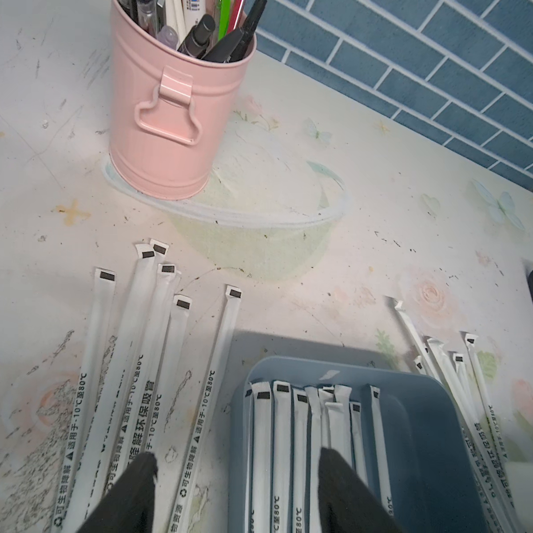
> Sideways move to line up with the wrapped straw at column 142, row 369, please. Round it.
0.06 m left.
> how far is the wrapped straw at column 142, row 369 in front of gripper along the direction its pointing
Round it.
0.10 m.
